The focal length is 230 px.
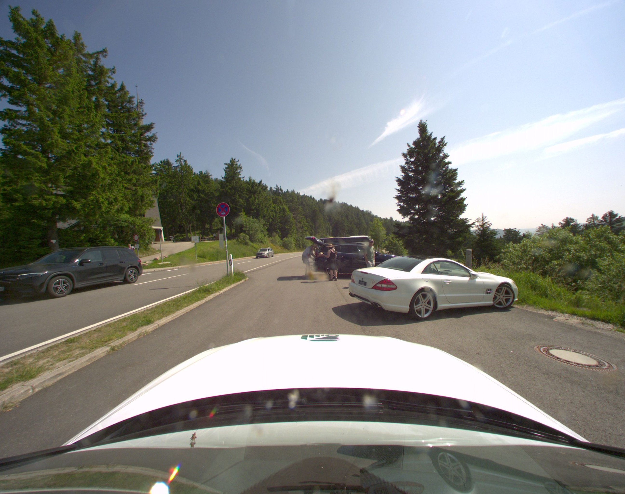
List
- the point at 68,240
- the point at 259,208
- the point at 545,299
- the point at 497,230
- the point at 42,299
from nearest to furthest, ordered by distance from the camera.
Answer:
the point at 545,299 < the point at 42,299 < the point at 68,240 < the point at 497,230 < the point at 259,208

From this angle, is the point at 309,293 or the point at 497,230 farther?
the point at 497,230

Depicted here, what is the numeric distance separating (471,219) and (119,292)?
20.8 meters

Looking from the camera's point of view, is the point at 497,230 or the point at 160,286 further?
the point at 497,230

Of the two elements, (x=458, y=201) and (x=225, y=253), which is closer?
(x=458, y=201)

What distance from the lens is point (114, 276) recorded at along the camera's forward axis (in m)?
9.68

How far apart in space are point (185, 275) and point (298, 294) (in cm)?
907

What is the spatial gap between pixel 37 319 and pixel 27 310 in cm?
170

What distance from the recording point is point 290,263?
19437 mm

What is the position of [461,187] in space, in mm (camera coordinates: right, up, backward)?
(10970, 4369, -17700)

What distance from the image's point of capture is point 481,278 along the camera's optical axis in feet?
18.4

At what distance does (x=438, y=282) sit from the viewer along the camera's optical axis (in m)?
5.13

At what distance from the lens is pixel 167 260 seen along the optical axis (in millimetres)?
23237

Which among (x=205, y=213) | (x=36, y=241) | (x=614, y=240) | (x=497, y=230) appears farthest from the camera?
(x=205, y=213)

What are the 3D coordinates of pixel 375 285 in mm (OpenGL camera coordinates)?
(1241, -848, -4976)

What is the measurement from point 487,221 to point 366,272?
91.4ft

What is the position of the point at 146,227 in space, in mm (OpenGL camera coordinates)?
(-21330, 2185, -29247)

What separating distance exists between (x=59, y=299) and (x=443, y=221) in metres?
20.1

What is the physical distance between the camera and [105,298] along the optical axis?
23.7 feet

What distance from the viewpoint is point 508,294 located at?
19.0 feet

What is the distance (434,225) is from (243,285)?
47.3 feet

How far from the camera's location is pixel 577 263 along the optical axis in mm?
15124

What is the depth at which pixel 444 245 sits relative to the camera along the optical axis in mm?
17208
